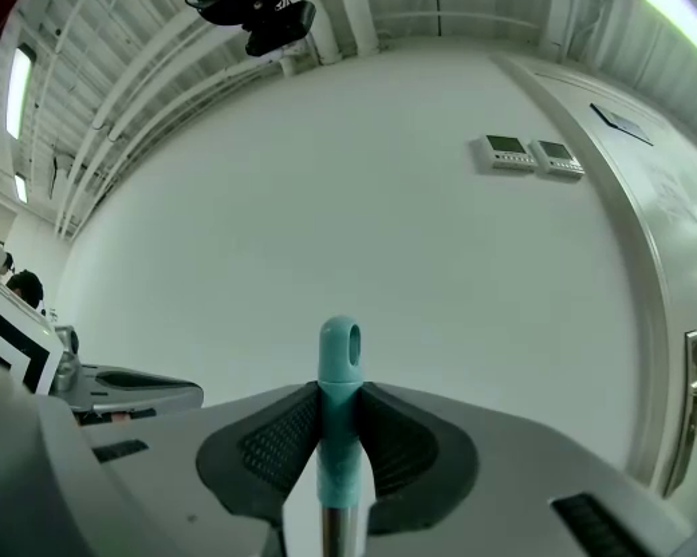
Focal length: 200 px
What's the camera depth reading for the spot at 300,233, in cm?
Roughly 31.6 centimeters.
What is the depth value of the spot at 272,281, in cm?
Roughly 29.8 centimeters.
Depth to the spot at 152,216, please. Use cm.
Roughly 53.3 centimeters.
